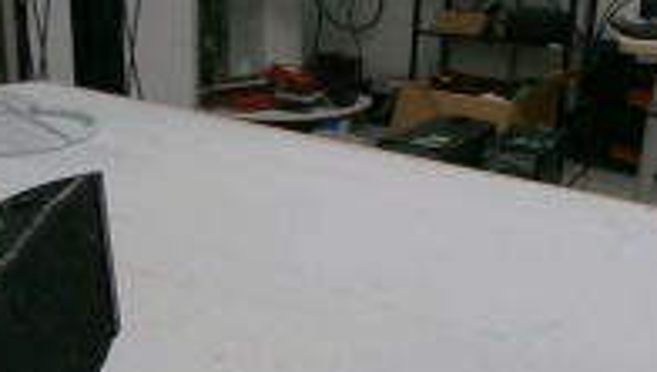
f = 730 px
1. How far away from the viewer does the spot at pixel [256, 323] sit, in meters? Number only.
0.28
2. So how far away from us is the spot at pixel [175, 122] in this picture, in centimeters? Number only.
60
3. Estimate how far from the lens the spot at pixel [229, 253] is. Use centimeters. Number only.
35
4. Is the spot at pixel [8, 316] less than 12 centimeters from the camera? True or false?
true
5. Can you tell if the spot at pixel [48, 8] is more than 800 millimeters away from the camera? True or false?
true
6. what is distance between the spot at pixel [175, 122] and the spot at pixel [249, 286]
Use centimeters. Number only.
31
